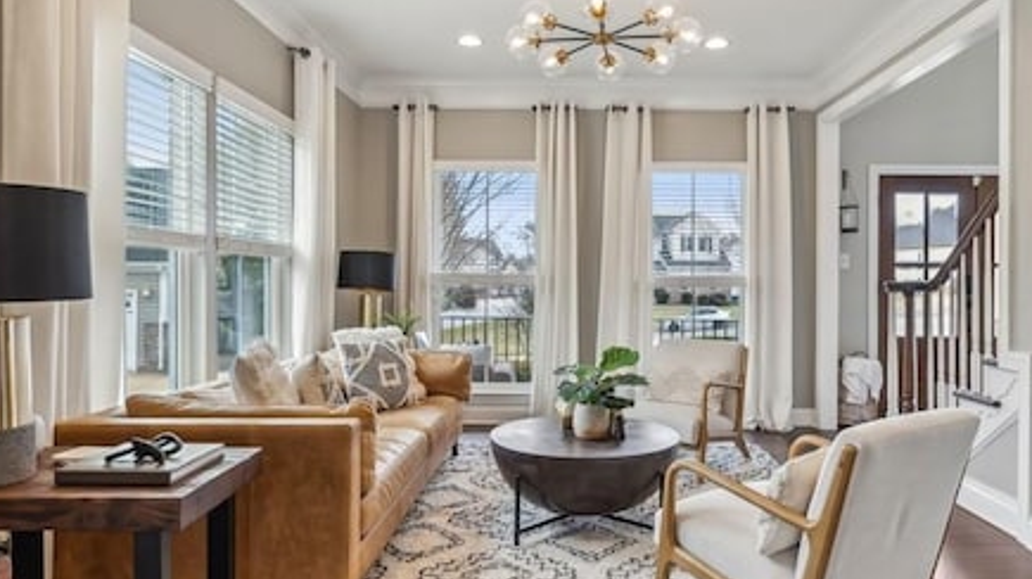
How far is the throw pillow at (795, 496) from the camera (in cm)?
198.0
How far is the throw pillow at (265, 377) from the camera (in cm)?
285.2
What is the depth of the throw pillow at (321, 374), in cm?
331.4
